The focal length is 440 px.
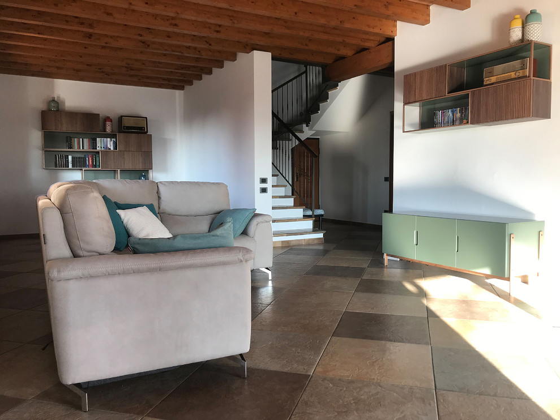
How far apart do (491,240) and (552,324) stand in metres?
1.00

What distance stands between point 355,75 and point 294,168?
3.60 metres

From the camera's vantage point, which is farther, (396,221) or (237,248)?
(396,221)

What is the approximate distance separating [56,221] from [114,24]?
4056 mm

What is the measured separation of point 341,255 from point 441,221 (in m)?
1.63

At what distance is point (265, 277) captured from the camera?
458 cm

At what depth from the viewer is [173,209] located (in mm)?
4437

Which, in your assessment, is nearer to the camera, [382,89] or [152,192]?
[152,192]

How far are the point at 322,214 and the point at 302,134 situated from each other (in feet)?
9.99

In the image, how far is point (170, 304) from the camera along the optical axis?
204cm

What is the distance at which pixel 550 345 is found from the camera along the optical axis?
2.72 meters

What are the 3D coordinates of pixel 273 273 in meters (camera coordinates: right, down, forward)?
(-0.07, 0.69, 4.74)

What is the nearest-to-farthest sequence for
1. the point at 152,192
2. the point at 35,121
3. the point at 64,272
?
the point at 64,272, the point at 152,192, the point at 35,121

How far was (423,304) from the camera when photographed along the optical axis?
11.8 feet

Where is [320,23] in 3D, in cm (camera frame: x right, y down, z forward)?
(46, -214, 503)

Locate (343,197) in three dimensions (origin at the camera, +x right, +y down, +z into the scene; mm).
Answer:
(1387, -275, 9516)

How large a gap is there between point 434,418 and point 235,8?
414cm

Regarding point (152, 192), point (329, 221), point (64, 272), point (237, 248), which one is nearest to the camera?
point (64, 272)

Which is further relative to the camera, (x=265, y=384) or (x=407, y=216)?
(x=407, y=216)

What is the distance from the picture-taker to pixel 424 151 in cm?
528

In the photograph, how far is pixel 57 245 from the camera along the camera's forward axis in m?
1.96

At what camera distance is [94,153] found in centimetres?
804

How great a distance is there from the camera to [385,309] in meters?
3.45
